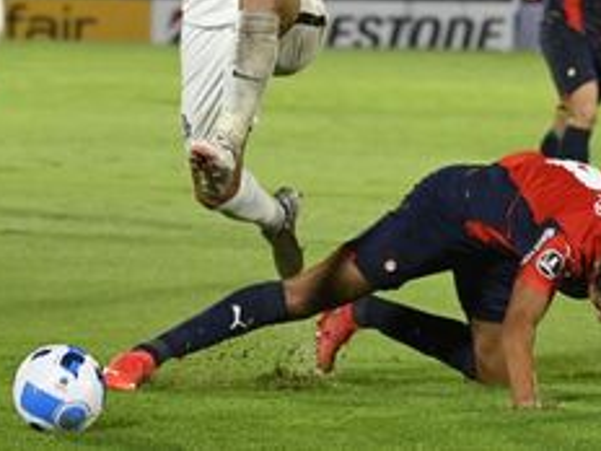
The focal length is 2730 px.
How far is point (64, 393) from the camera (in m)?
8.688
